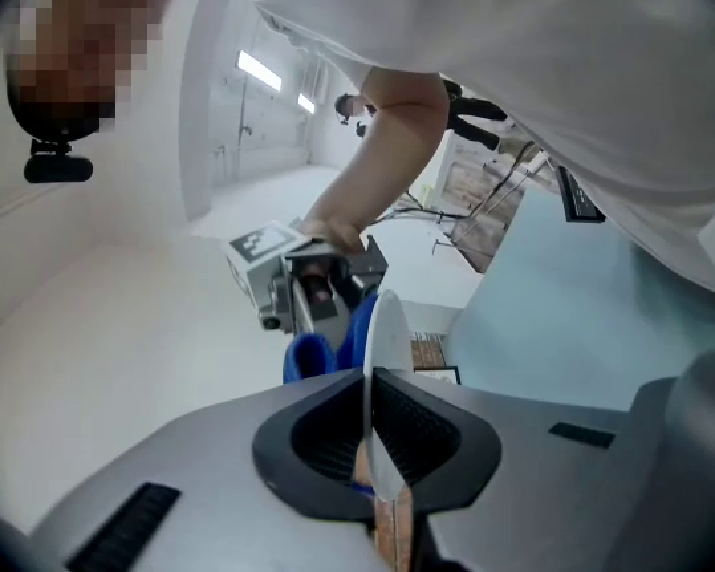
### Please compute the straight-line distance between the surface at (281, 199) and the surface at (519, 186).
2.26 metres

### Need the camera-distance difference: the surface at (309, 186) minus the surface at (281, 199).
0.63 metres

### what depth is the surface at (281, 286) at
0.17 metres

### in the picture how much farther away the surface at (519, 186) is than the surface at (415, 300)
0.30 metres

